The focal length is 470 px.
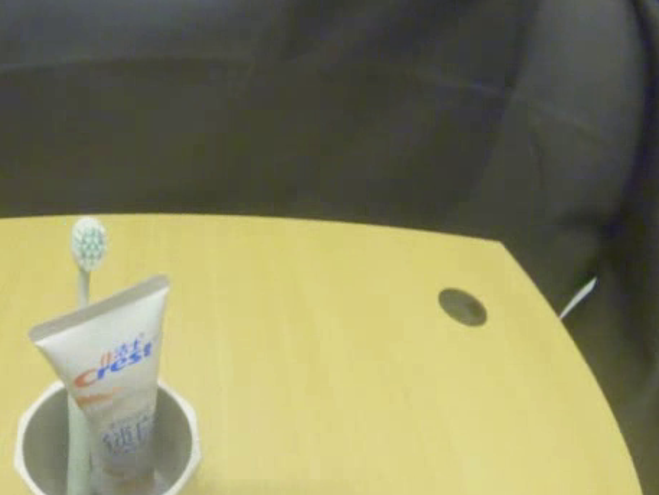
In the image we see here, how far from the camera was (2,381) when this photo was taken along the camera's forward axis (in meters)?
0.253

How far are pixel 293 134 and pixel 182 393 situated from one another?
366 millimetres

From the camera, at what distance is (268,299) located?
1.323 ft

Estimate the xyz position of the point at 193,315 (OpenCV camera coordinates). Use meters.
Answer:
(-0.110, 0.062, 0.363)

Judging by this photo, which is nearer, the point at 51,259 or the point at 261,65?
the point at 51,259

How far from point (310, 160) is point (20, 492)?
0.489 m

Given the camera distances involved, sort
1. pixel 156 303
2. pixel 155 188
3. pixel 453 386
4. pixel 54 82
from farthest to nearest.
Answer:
pixel 155 188 → pixel 54 82 → pixel 453 386 → pixel 156 303

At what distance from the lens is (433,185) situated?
620 millimetres

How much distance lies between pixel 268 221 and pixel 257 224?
0.057ft

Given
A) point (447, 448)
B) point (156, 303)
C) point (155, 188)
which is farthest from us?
point (155, 188)

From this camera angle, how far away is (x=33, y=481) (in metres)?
0.127

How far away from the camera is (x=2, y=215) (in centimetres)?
48.4

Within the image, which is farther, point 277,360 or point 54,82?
point 54,82

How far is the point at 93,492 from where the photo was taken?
170 millimetres

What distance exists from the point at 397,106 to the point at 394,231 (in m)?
0.174

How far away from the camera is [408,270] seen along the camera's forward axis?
0.502 metres

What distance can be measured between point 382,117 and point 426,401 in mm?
368

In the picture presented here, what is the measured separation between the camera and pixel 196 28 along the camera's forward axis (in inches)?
17.45

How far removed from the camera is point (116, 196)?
52.2cm

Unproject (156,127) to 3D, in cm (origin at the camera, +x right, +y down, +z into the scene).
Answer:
(-17.8, -16.0, 49.2)

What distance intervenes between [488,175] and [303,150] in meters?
0.263

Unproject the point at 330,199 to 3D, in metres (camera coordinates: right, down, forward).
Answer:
(0.005, -0.068, 0.599)

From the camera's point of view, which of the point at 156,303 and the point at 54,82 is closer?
the point at 156,303
